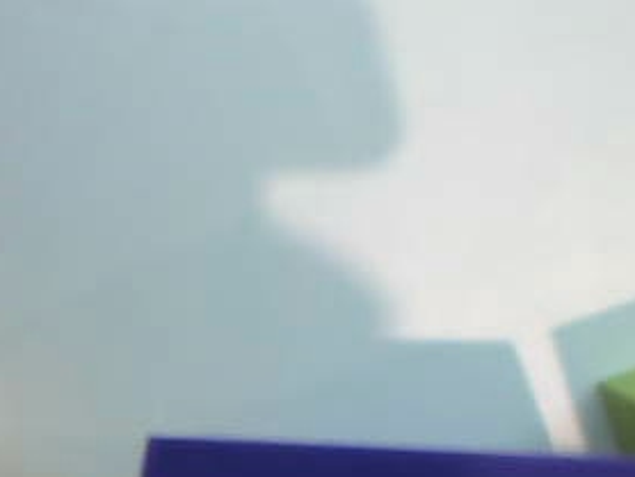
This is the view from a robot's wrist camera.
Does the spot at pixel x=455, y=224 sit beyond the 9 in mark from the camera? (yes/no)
No
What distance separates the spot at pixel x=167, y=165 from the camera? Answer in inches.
Roughly 5.8 in
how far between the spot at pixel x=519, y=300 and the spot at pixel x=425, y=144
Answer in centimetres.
Roughly 2.5 cm
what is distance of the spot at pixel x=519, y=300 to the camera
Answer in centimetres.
Roughly 14.4 cm
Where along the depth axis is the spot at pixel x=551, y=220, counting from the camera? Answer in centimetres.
Roughly 14.4 cm
